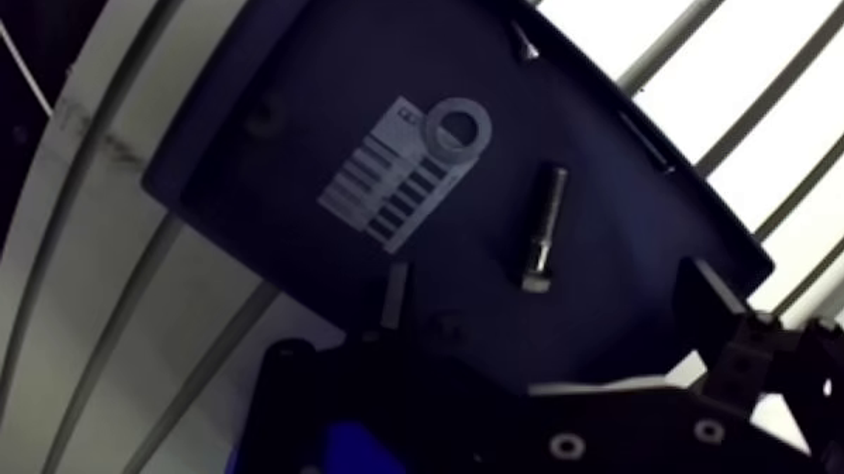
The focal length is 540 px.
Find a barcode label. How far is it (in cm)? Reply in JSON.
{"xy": [392, 184], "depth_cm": 19.3}
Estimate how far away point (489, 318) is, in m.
0.220
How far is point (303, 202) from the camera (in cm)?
19.4
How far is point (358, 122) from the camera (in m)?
0.184
